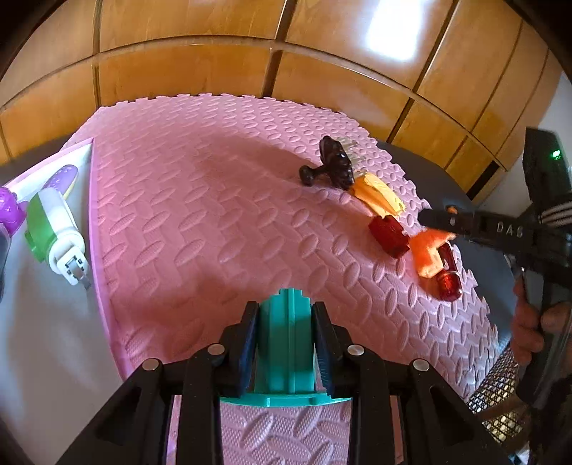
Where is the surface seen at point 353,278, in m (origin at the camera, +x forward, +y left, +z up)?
(0.177, -0.057, -0.024)

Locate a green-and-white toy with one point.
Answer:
(54,233)

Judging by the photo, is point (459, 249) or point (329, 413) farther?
point (459, 249)

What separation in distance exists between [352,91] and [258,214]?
0.455m

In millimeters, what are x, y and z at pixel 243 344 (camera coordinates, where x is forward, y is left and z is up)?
(77, 15, -36)

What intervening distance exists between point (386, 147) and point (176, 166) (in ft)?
1.577

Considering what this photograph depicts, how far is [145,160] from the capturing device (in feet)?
0.648

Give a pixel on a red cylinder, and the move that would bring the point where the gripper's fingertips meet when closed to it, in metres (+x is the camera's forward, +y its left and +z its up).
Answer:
(449, 279), offset (0.051, -0.173, 0.003)

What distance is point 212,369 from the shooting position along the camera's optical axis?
0.205 feet

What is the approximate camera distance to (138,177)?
0.593 feet

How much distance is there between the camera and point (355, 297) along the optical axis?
0.548 ft

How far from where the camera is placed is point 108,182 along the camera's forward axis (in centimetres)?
16.6

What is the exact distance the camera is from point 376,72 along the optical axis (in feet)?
1.202

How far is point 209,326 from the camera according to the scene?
126 mm

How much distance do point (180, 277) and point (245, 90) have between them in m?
0.426

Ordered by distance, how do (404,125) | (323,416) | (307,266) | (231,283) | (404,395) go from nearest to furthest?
(404,395), (323,416), (231,283), (307,266), (404,125)

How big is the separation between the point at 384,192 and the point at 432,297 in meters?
0.128

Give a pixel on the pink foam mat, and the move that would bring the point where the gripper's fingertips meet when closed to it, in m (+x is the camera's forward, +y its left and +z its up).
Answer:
[215,222], offset (0.044, 0.057, 0.057)

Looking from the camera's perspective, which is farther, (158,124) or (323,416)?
(158,124)

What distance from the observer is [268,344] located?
9.3cm

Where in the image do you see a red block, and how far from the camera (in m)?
[388, 233], 0.204 m
